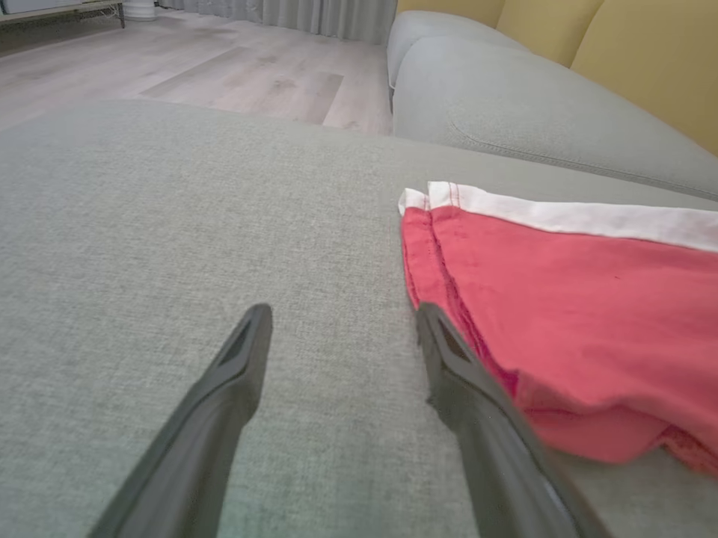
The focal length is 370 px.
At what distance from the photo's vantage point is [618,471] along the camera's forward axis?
12.7 cm

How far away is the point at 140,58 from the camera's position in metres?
1.758

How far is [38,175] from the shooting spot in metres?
0.214

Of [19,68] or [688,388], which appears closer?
[688,388]

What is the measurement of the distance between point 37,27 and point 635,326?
2.996 m

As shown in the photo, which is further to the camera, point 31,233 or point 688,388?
point 31,233

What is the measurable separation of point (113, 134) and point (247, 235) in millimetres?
178

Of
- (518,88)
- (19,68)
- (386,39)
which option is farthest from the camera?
(386,39)

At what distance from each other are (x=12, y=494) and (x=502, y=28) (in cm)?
269.7

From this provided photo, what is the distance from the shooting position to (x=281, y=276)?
0.558 feet

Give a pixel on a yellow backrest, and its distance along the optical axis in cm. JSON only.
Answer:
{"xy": [686, 75], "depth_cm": 84.9}

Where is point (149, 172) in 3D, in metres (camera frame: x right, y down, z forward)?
(-0.133, -0.061, 0.228)

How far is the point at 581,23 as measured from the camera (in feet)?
4.480

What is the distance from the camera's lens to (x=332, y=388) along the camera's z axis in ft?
0.435

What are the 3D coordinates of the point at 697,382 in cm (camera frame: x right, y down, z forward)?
(11.8, 3.9, 12.6)

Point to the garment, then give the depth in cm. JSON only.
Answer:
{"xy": [612, 336], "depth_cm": 15.1}

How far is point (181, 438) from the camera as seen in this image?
62mm

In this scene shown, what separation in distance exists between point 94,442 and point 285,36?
3.316 metres

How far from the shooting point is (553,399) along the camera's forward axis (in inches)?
4.72
